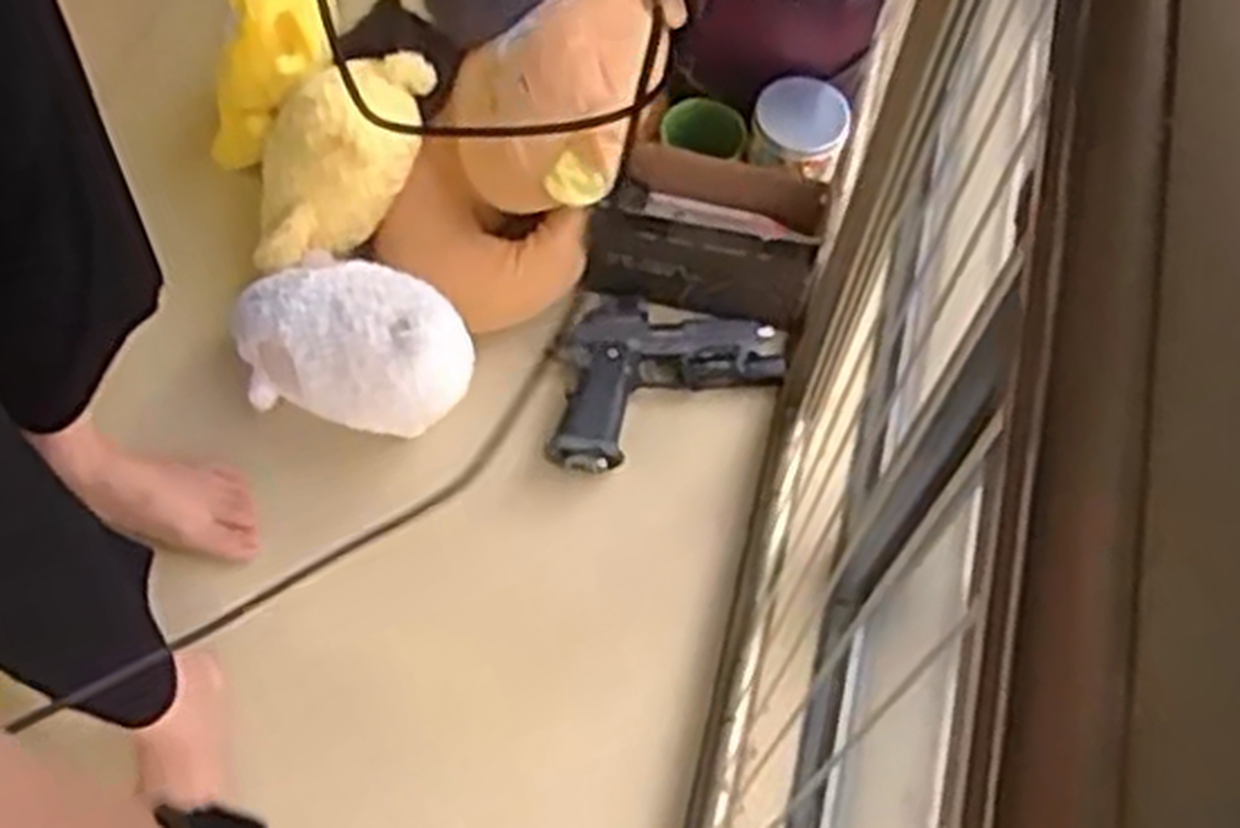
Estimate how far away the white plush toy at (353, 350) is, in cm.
109.2
